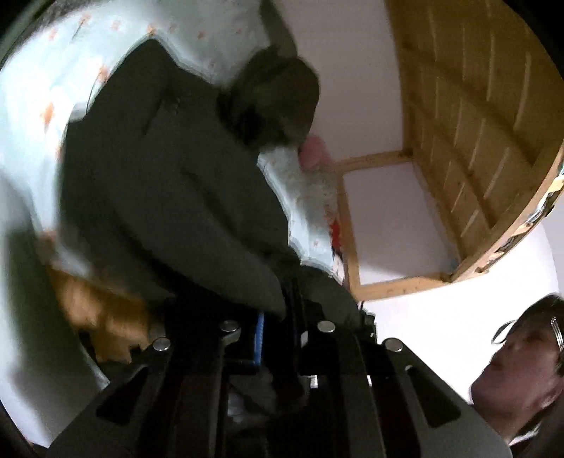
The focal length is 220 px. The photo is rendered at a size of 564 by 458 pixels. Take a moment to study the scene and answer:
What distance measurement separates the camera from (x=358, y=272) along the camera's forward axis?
135.9cm

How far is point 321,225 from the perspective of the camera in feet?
3.984

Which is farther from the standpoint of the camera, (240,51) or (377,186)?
(377,186)

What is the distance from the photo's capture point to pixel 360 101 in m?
1.223

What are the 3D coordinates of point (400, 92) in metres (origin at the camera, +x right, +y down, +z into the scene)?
(0.849, -0.982, 1.100)

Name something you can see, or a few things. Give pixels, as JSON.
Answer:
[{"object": "daisy-print bedsheet", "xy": [32, 116]}, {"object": "dark hooded jacket", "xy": [169, 183]}]

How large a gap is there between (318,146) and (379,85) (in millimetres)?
641

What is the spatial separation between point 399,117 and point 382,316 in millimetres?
1422

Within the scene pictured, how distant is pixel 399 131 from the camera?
1411mm

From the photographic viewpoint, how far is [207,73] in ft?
1.351

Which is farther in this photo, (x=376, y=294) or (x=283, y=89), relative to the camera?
(x=376, y=294)

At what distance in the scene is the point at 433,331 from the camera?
3.039 feet

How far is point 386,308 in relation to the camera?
3.791 feet

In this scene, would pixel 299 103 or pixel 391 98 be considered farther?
pixel 391 98

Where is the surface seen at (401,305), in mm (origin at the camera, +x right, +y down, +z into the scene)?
(743, 439, 1115)

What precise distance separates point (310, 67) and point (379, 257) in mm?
1194

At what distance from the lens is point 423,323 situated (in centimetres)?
98.6

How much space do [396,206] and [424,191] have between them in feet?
0.921
